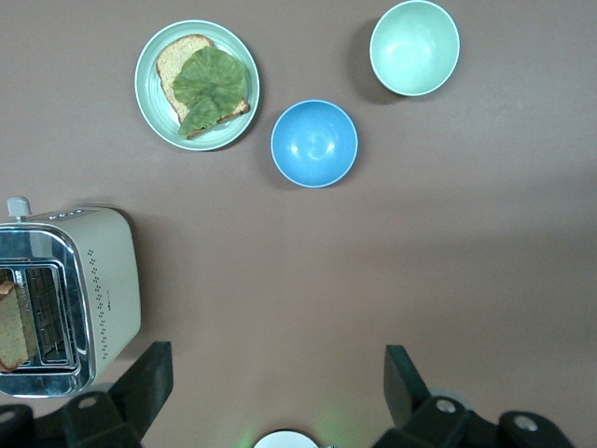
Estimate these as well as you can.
### Sideways adjustment for the toaster at [69, 260]?
A) 29 cm right
B) 29 cm left
B) 29 cm left

### In the direction the gripper is pointing, how far off is the toaster at [69, 260]?
A) 20 cm
B) 30 cm
B) 30 cm

